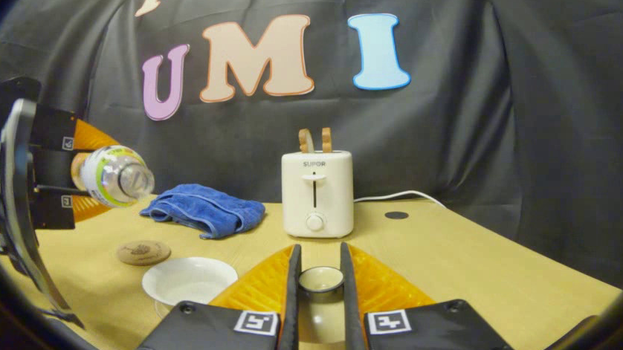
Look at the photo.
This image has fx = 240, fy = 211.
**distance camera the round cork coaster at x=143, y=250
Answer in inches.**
Roughly 11.9 in from the viewpoint.

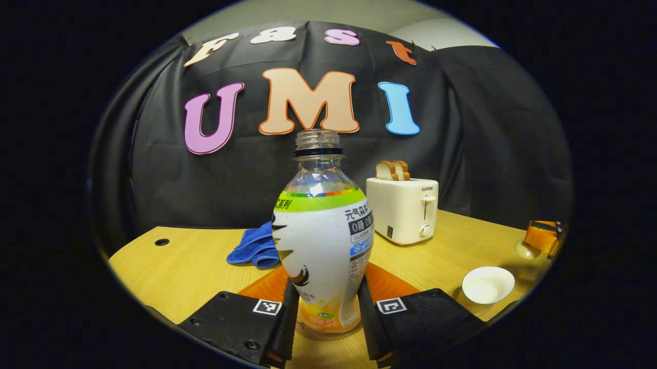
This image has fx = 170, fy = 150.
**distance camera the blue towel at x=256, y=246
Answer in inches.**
Roughly 11.3 in from the viewpoint.

